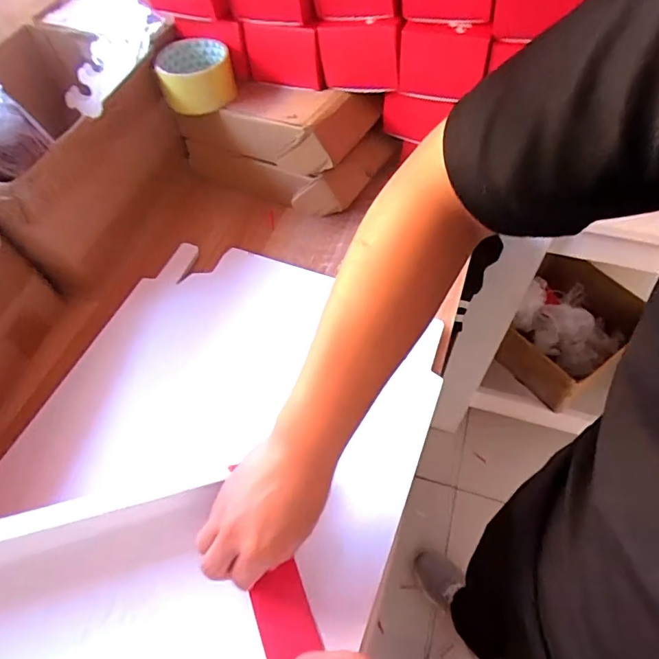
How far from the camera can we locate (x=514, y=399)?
3.690ft

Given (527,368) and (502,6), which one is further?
(527,368)

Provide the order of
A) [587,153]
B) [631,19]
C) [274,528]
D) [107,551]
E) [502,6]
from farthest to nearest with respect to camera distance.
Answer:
[502,6]
[107,551]
[274,528]
[587,153]
[631,19]

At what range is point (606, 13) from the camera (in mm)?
204

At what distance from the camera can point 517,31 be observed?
1.527 ft

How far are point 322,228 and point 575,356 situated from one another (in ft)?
2.54

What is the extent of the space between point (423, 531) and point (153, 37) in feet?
3.65

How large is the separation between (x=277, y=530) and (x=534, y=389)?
0.90 m

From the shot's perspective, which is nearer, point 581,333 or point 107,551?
point 107,551

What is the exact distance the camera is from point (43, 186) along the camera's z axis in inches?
17.71

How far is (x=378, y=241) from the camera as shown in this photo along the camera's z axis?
0.30 m

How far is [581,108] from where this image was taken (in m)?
0.22

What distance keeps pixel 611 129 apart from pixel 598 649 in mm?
303

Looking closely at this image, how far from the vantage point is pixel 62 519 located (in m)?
0.35

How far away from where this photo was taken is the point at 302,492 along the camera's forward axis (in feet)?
1.10

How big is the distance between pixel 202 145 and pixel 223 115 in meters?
0.06

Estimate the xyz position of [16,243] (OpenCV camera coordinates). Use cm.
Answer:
(-31.1, -8.6, 48.0)

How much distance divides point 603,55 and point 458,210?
9.9 centimetres

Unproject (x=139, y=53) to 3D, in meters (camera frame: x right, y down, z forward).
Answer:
(-0.210, -0.304, 0.532)

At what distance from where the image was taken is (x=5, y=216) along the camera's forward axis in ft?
1.48

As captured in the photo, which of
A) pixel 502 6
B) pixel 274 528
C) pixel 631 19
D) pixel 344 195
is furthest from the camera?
pixel 344 195

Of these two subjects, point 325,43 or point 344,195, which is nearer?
point 325,43

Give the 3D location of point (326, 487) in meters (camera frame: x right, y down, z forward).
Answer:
(-0.002, 0.112, 0.343)
